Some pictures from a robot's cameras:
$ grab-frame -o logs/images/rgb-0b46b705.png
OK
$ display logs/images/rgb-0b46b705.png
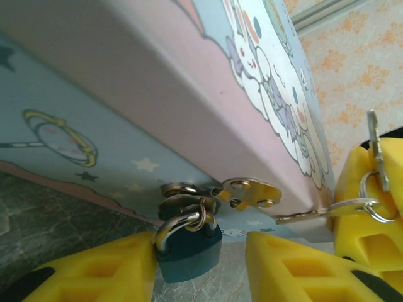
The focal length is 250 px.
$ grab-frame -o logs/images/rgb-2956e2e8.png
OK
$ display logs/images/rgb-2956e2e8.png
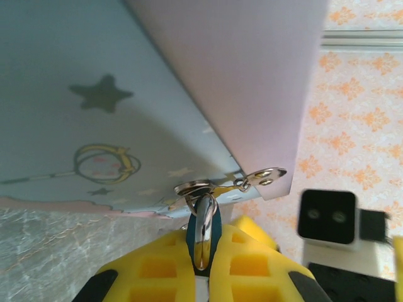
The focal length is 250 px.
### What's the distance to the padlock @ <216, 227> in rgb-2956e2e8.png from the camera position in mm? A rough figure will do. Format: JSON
{"value_mm": 80}

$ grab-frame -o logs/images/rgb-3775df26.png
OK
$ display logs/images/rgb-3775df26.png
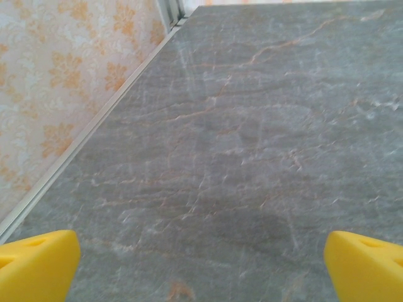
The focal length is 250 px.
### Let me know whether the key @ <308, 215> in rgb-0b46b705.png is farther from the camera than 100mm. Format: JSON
{"value": false}

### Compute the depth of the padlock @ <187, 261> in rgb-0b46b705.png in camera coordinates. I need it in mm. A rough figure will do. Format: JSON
{"value_mm": 85}

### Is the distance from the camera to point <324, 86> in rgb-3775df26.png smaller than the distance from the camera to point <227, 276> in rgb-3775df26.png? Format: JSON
{"value": false}

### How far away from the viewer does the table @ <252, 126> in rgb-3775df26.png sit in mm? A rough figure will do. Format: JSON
{"value_mm": 249}

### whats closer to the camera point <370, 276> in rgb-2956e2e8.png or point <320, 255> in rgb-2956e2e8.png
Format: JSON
{"value": "point <370, 276> in rgb-2956e2e8.png"}

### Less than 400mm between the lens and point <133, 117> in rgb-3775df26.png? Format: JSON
{"value": true}

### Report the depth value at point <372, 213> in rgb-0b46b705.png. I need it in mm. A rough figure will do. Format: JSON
{"value_mm": 73}

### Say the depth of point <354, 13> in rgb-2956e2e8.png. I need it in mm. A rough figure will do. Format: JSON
{"value_mm": 564}

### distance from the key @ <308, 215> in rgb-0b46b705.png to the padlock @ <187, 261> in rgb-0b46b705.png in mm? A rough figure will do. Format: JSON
{"value_mm": 44}

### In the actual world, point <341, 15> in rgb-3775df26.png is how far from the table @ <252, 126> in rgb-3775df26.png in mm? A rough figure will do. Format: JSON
{"value_mm": 236}

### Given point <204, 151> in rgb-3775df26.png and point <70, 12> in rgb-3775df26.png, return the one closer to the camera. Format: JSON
{"value": "point <204, 151> in rgb-3775df26.png"}

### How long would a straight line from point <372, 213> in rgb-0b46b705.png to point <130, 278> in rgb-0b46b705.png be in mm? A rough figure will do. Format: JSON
{"value_mm": 72}

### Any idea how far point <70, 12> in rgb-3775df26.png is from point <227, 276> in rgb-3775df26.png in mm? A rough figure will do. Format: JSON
{"value_mm": 359}

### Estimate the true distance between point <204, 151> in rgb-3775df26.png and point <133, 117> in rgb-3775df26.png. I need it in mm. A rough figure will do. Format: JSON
{"value_mm": 108}

